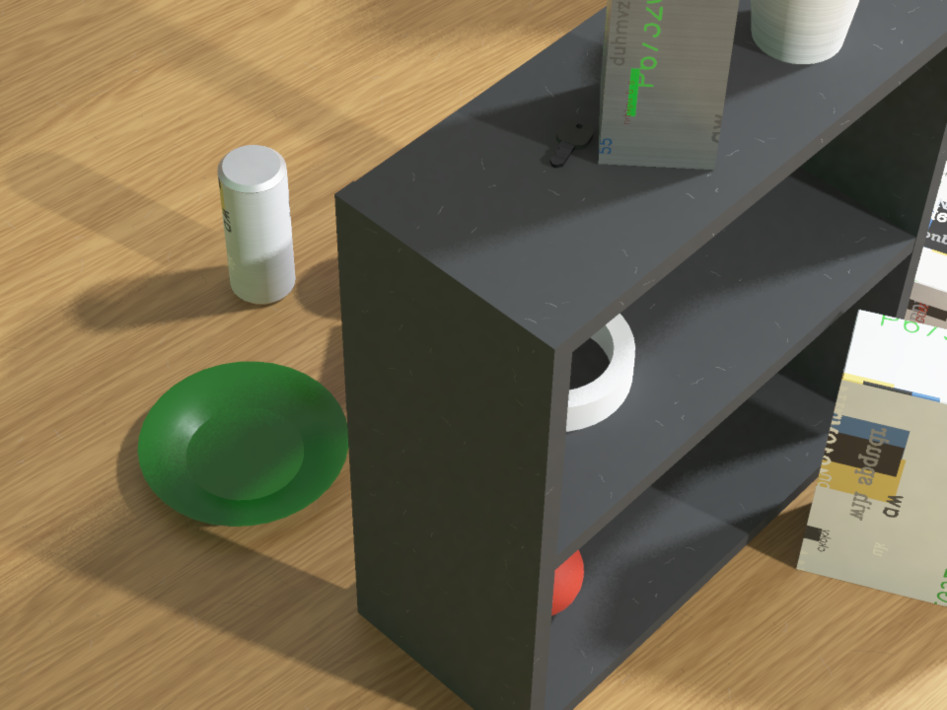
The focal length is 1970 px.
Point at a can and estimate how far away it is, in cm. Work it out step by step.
Position in the image: (256, 223)
Edges: (224, 228), (290, 220)
Apparent size = √((290 - 224)² + (228 - 220)²) = 66 px
True size ≈ 5.1 cm
Depth = focal length · true size / apparent size = 1970 · 5.1 / 66 = 152.2 cm
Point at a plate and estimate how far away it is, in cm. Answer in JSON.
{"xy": [243, 444], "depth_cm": 150.2}
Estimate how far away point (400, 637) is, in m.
1.38
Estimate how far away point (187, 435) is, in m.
1.50
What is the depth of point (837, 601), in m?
1.42
